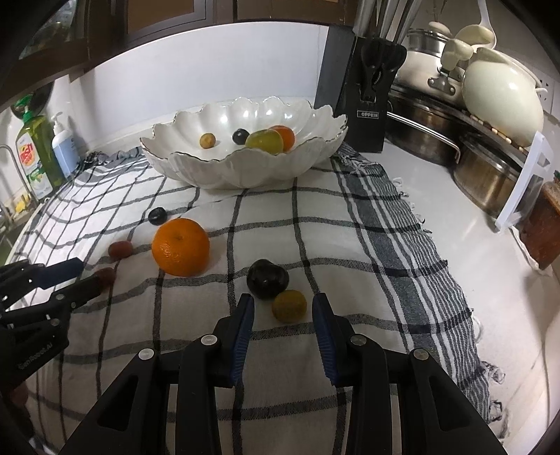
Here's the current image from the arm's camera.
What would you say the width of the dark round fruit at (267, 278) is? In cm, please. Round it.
3cm

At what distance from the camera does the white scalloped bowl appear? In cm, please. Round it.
19cm or so.

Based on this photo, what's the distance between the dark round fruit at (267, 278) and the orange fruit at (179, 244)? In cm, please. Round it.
Roughly 7cm in a straight line.

